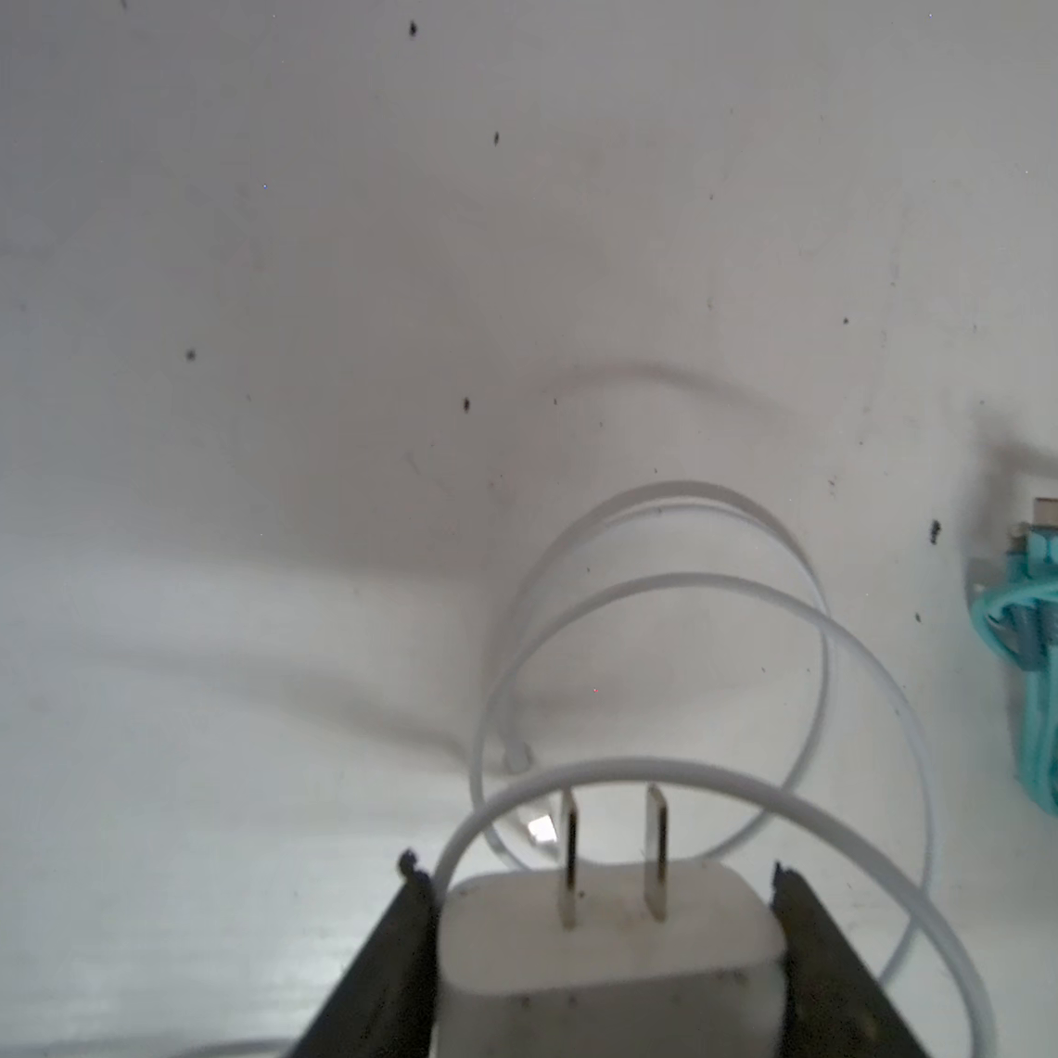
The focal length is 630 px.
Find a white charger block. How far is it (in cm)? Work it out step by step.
Position in the image: (615, 1013)
Edge pixels: (439, 987), (785, 987)
Apparent size = 785 − 439 = 346 px
Physical size ≈ 4.2 cm
Depth = focal length × physical size ÷ apparent size = 630 × 4.2 ÷ 346 = 7.6 cm
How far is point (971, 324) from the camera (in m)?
0.180
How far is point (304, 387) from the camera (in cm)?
13.3
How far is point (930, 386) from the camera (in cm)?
17.8
